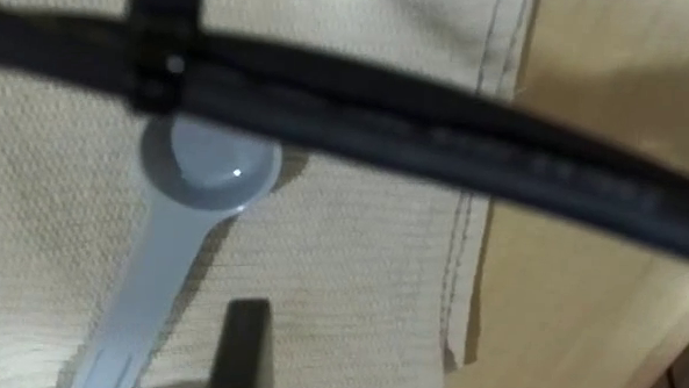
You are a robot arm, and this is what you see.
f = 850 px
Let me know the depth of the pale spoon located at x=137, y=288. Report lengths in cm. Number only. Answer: 27.0
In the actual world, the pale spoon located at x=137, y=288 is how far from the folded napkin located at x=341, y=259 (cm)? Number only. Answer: 7.0
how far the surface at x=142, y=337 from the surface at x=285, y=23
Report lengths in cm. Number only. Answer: 12.0
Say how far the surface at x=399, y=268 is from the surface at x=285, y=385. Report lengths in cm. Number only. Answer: 6.1
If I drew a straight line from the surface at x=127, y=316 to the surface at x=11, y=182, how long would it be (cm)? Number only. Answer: 5.8
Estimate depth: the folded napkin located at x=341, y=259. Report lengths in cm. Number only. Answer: 29.5
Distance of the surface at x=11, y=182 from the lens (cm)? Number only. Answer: 25.7
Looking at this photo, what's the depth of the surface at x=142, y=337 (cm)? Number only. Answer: 29.2
